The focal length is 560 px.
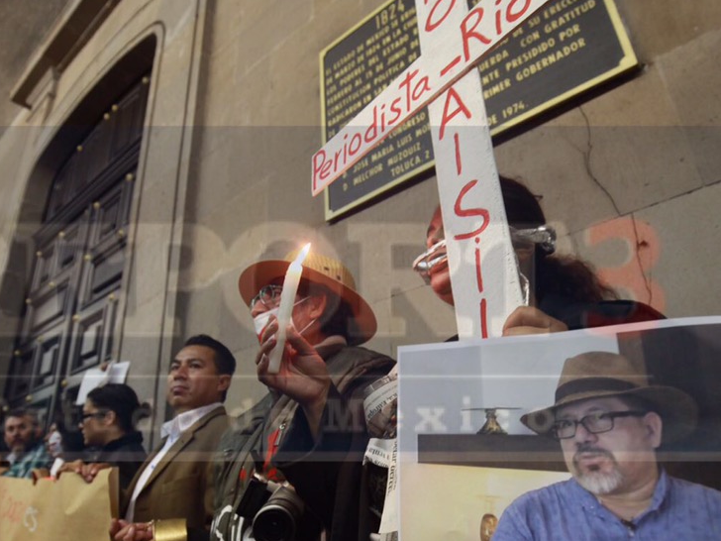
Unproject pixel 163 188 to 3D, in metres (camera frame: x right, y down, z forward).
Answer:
(-1.31, -0.54, 3.70)

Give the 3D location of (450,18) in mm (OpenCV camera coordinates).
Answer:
(161, -457, 1051)

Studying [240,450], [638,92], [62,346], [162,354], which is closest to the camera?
[240,450]

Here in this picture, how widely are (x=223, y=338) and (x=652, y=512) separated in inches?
99.8

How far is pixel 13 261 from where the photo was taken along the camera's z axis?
5891mm

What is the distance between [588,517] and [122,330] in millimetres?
3378

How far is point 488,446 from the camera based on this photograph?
2.09ft

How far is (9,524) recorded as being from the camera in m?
1.78

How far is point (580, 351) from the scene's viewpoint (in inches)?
23.0

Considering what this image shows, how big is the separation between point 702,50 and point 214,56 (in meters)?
3.30

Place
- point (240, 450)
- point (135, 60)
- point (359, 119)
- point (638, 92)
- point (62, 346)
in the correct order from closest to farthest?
point (359, 119)
point (240, 450)
point (638, 92)
point (62, 346)
point (135, 60)

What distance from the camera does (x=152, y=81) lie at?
4.49 m

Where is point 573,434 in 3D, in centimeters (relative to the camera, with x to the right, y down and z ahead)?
(21, 16, 57)

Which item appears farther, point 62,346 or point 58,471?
point 62,346

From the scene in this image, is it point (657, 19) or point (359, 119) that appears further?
point (657, 19)

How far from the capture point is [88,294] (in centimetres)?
445

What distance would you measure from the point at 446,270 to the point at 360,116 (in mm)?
359

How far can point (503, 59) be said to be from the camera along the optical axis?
2.12m

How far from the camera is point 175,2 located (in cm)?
474

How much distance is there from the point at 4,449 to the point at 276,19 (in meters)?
3.47

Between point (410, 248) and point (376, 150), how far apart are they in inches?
19.7

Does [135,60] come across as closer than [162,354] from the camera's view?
No

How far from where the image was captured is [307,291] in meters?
1.52
